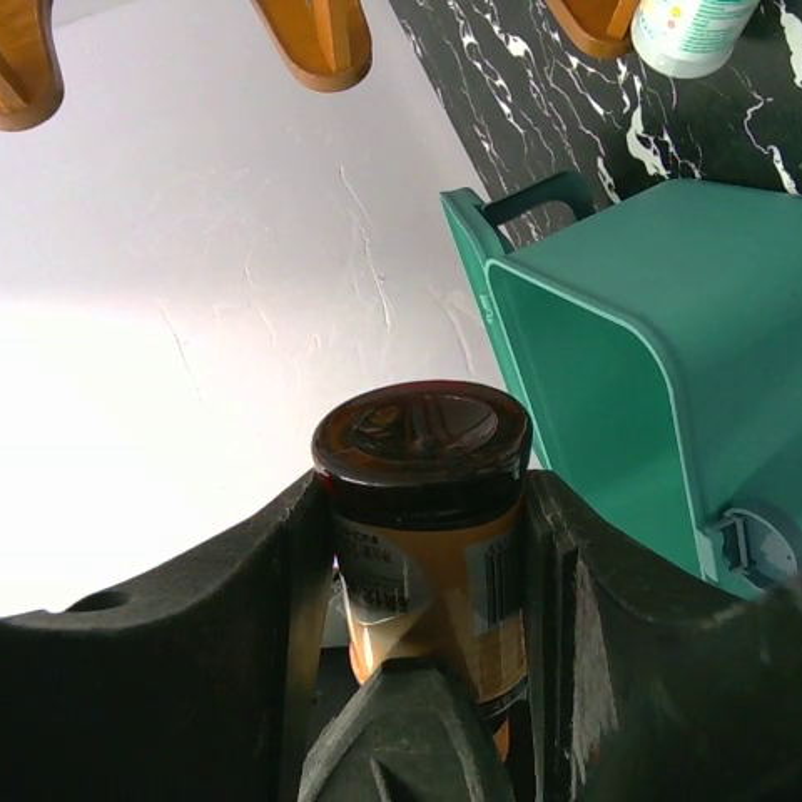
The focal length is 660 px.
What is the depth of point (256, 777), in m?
0.08
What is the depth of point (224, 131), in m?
0.62
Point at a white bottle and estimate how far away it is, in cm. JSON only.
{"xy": [684, 37], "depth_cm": 26.3}
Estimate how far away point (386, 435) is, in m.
0.13
